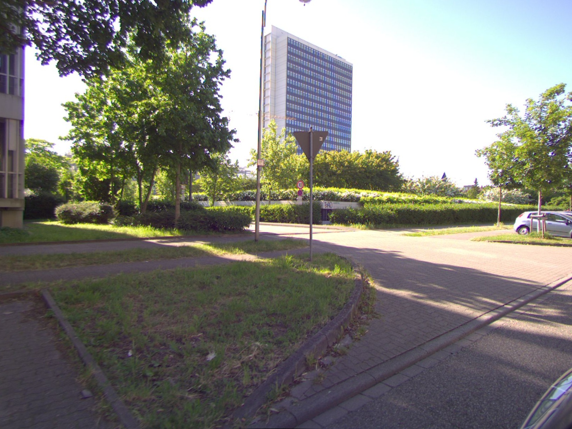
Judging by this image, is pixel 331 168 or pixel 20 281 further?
pixel 331 168

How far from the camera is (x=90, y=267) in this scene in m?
6.87

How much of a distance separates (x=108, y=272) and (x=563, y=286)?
9.26m

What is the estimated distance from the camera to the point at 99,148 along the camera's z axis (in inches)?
693

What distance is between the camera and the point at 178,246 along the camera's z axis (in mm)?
9510

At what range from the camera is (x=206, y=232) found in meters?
13.5

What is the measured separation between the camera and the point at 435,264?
910 centimetres

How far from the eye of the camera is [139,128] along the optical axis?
1429 cm

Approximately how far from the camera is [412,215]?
966 inches

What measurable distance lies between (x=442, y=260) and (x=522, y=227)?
1409cm

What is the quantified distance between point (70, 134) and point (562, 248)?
24690 millimetres

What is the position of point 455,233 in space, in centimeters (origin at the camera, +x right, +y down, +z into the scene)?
(863, 95, 1835)

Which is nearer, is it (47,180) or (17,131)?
(17,131)

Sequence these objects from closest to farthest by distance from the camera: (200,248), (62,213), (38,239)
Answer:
1. (200,248)
2. (38,239)
3. (62,213)

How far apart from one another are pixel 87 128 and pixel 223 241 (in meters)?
10.4

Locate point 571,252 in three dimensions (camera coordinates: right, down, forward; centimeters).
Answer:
(1049, 136, 1330)

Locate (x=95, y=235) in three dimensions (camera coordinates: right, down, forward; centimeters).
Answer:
(-598, 63, 1104)

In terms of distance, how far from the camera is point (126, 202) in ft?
73.8

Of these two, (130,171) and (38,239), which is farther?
(130,171)

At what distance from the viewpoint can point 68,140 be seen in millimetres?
19773

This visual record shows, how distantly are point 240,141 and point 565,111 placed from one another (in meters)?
13.9

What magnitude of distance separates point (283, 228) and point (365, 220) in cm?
544

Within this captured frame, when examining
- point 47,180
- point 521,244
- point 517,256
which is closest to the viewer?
point 517,256
